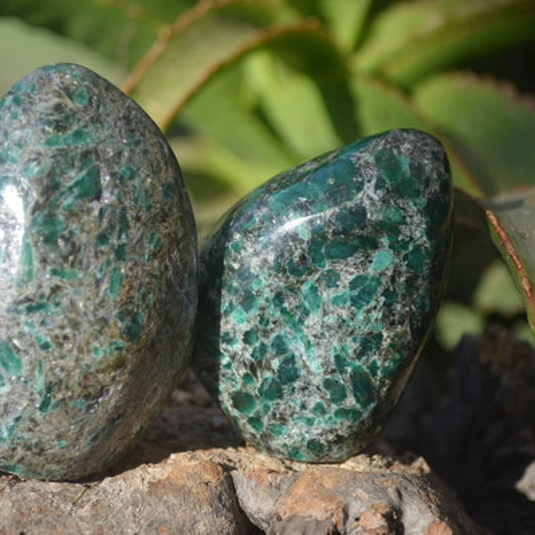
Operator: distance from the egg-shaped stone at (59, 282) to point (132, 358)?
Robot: The distance of the egg-shaped stone at (59, 282) from point (132, 358) is about 0.026 meters.
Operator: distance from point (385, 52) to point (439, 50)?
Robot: The distance of point (385, 52) from point (439, 50) is about 0.018 meters.
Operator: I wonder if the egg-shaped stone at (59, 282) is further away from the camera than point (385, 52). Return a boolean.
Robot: false
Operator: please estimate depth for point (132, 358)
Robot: The camera sees point (132, 358) at a depth of 0.346 meters.
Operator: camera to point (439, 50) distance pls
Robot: Seen from the camera, point (439, 50) lies at a depth of 0.489 meters.
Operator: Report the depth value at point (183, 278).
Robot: The depth of point (183, 278) is 0.353 meters.
